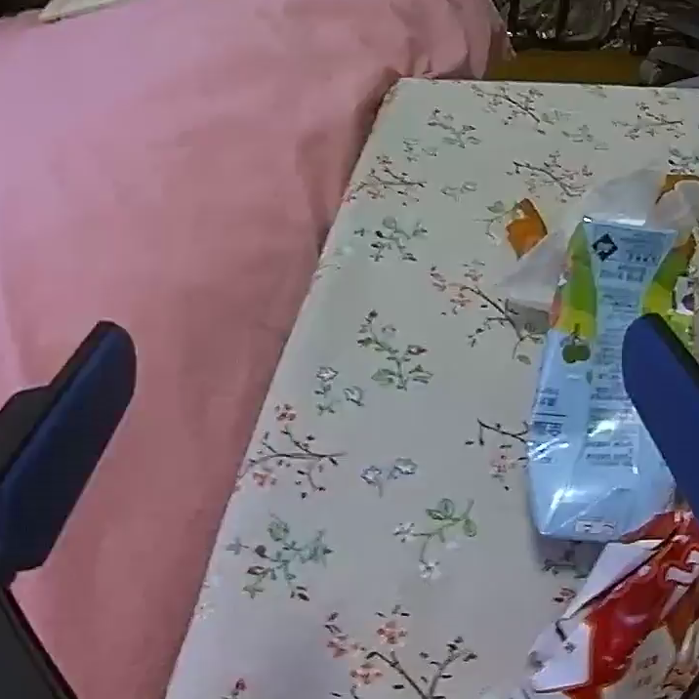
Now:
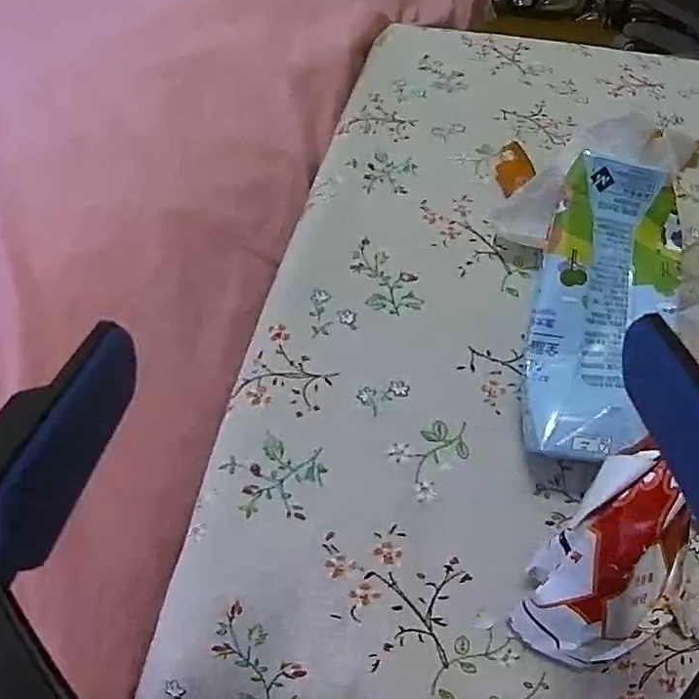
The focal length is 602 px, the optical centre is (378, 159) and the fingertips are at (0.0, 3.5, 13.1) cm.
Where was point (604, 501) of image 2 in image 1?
[599, 592]
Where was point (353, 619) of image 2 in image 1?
[354, 697]
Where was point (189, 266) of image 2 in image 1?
[198, 341]
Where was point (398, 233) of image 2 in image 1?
[406, 304]
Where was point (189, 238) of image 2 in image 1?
[198, 313]
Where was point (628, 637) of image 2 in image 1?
out of view
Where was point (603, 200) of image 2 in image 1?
[606, 268]
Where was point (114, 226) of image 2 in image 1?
[125, 300]
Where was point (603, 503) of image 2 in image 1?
[598, 594]
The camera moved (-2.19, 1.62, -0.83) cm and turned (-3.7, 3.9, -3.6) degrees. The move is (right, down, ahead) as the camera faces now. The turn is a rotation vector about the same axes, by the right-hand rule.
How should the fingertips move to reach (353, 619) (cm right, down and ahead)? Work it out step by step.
In image 1: (354, 697)
Lens distortion: too large to triangulate
Depth by eye ≈ 17.0 cm
Right of the camera ≈ -0.9 cm
Down from the camera ≈ 16.6 cm
From the fingertips = (right, down, depth) - fingertips = (-0.9, 16.6, 17.0) - (0.0, 3.5, 13.1) = (-0.9, 13.1, 3.9) cm
Between the fingers? no
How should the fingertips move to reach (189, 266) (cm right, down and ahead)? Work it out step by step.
In image 1: (198, 341)
Lens distortion: too large to triangulate
Depth by eye ≈ 29.6 cm
Right of the camera ≈ -9.7 cm
Down from the camera ≈ 5.5 cm
From the fingertips = (right, down, depth) - fingertips = (-9.7, 5.5, 29.6) - (0.0, 3.5, 13.1) = (-9.7, 2.0, 16.5) cm
Between the fingers? no
